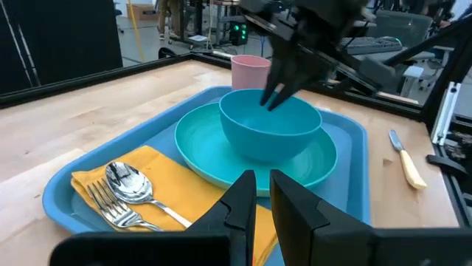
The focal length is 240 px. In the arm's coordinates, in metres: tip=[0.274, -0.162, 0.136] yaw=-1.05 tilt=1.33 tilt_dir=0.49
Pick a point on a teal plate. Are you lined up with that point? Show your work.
Teal plate: at (199, 148)
Where the gripper would land if lowered straight down: below the image
Offset right in the image ~ -0.051 m
Offset up in the image ~ 0.228 m
Image right, in the arm's axes = (cos(yaw), sin(yaw)) = (cos(-1.05), sin(-1.05)) = (0.498, -0.867)
Image up, in the arm's axes = (-sin(yaw), cos(yaw)) = (0.867, 0.498)
Move = offset right * image right + offset up * image up = -0.051 * (0.498, -0.867) + 0.228 * (0.867, 0.498) = (0.172, 0.158) m
Target = tip + move = (0.274, -0.162) + (0.172, 0.158) = (0.446, -0.004) m
Distance to move = sqrt(0.172**2 + 0.158**2) = 0.234 m
Lined up (within 0.02 m)? 0.234 >= 0.02, so no
